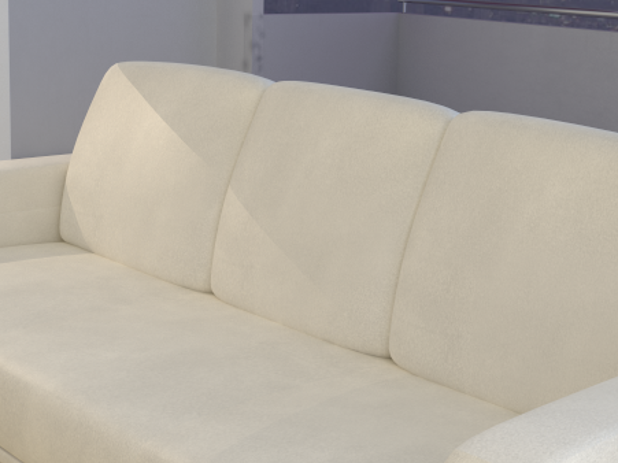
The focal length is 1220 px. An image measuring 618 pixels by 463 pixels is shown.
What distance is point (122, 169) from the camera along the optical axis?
3007 millimetres

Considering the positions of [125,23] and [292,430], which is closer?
[292,430]

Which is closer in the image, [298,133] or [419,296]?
[419,296]

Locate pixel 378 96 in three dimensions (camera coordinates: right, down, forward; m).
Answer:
(0.14, -0.28, 2.48)

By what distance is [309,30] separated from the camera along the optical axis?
6948 millimetres

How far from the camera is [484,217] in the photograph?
2.17 metres

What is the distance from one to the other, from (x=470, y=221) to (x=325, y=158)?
1.41ft

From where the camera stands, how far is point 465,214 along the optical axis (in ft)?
7.22

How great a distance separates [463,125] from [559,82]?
441 centimetres

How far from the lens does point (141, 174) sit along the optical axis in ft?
9.66

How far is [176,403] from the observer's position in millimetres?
2119

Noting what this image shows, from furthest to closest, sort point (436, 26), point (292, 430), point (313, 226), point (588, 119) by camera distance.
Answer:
point (436, 26) → point (588, 119) → point (313, 226) → point (292, 430)

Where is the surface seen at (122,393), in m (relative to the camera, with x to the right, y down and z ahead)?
(-0.32, 0.28, 2.16)

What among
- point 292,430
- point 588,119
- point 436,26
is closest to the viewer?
point 292,430

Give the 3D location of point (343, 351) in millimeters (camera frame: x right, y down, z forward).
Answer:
(68, 233, 2398)

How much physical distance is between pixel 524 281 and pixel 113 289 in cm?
107

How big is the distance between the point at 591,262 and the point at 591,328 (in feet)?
0.36

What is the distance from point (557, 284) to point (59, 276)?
1288 millimetres

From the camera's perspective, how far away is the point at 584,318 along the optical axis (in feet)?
6.47

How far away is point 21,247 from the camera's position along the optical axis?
3154 mm

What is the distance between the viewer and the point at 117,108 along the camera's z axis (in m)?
3.11

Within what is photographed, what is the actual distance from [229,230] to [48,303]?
0.41 meters
